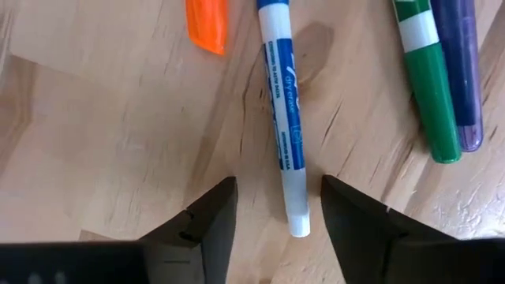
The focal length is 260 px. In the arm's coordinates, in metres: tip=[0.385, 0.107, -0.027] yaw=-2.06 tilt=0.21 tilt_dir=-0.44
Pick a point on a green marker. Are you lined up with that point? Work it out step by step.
Green marker: pixel (424, 60)
Where the gripper would land: (281, 186)
Gap right in the image ≈ 0.042 m
Gap up in the image ≈ 0.048 m
Image right, in the arm's axes = (cos(yaw), sin(yaw)) = (cos(-2.06), sin(-2.06)) = (-0.470, -0.883)
Image up, in the arm's axes = (-sin(yaw), cos(yaw)) = (0.883, -0.470)
Move = gap right × image right + gap up × image up = 0.042 × (-0.470, -0.883) + 0.048 × (0.883, -0.470) = (0.023, -0.060) m
Goal = tip + move = (0.385, 0.107) + (0.023, -0.060) = (0.408, 0.047) m
Distance to move = √(0.023² + (-0.060)²) = 0.064 m
Lined up (within 0.02 m)? 0.064 ≥ 0.02, so no
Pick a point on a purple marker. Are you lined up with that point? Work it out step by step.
Purple marker: pixel (467, 99)
Where the gripper would land: (281, 186)
Gap right in the image ≈ 0.060 m
Gap up in the image ≈ 0.036 m
Image right, in the arm's axes = (cos(yaw), sin(yaw)) = (cos(-2.06), sin(-2.06)) = (-0.470, -0.883)
Image up, in the arm's axes = (-sin(yaw), cos(yaw)) = (0.883, -0.470)
Move = gap right × image right + gap up × image up = 0.060 × (-0.470, -0.883) + 0.036 × (0.883, -0.470) = (0.004, -0.070) m
Goal = tip + move = (0.385, 0.107) + (0.004, -0.070) = (0.389, 0.037) m
Distance to move = √(0.004² + (-0.070)²) = 0.070 m
Lined up (within 0.02 m)? 0.070 ≥ 0.02, so no
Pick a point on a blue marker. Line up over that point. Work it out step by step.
Blue marker: pixel (293, 145)
Where the gripper would land: (281, 186)
Gap right in the image ≈ 0.003 m
Gap up in the image ≈ 0.021 m
Image right, in the arm's axes = (cos(yaw), sin(yaw)) = (cos(-2.06), sin(-2.06)) = (-0.470, -0.883)
Image up, in the arm's axes = (-sin(yaw), cos(yaw)) = (0.883, -0.470)
Move = gap right × image right + gap up × image up = 0.003 × (-0.470, -0.883) + 0.021 × (0.883, -0.470) = (0.017, -0.013) m
Goal = tip + move = (0.385, 0.107) + (0.017, -0.013) = (0.402, 0.094) m
Distance to move = √(0.017² + (-0.013)²) = 0.021 m
Lined up already (within 0.02 m)? 0.021 ≥ 0.02, so no
